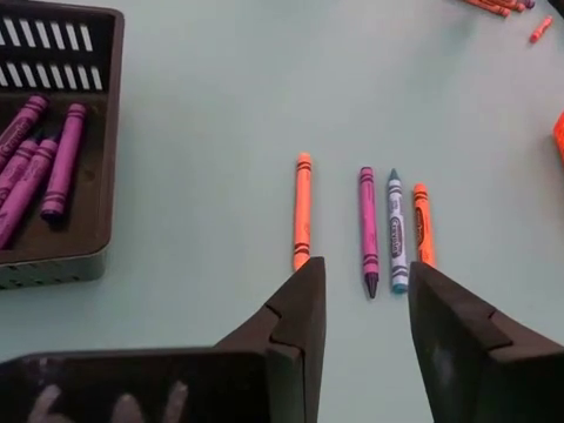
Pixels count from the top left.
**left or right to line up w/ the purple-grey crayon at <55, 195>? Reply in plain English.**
To bring the tool in line with the purple-grey crayon at <55, 195>, nudge it left.

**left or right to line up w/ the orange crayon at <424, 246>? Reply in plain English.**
To bring the tool in line with the orange crayon at <424, 246>, nudge it right.

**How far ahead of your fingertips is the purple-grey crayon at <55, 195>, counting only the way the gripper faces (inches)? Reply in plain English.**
Counting only the direction the gripper points, the purple-grey crayon at <55, 195> is ahead of the jaw tips by 3 in.

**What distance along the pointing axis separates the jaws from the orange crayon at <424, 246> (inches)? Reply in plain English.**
The approach-axis offset between the TCP and the orange crayon at <424, 246> is 5 in.

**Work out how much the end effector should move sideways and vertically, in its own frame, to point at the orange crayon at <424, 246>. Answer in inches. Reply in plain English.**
To center the orange crayon at <424, 246> on the tool axis, the gripper moves 2 in to the right and 2 in down.

